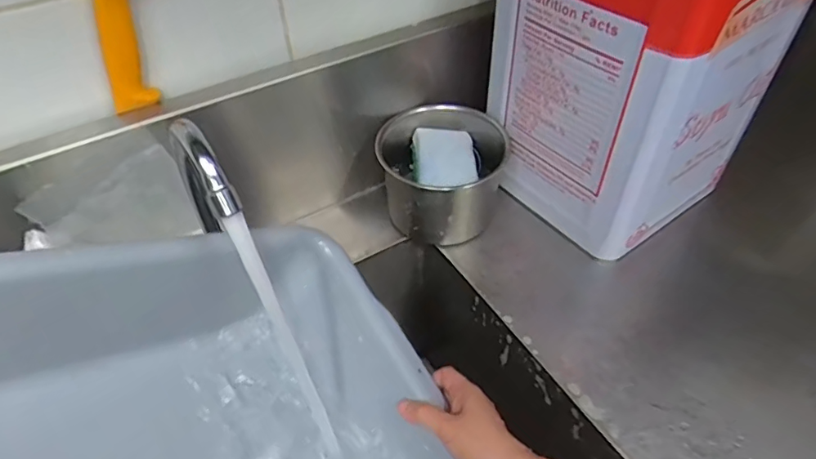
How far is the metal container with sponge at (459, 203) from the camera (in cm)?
64.0
